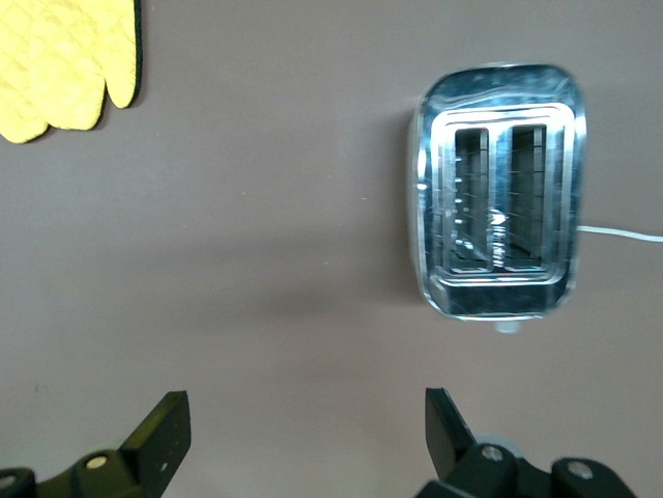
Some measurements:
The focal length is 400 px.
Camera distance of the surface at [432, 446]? 136 millimeters.
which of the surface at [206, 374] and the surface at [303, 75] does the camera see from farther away The surface at [206, 374].
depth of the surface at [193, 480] 699 millimeters.
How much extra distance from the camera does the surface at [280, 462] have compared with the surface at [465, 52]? 144 millimeters.
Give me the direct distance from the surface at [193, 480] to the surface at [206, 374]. 209 millimeters.
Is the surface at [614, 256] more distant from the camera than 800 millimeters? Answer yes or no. No.
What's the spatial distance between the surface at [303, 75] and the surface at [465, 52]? 220 millimeters.
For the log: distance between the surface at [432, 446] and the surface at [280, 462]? 621 millimeters.
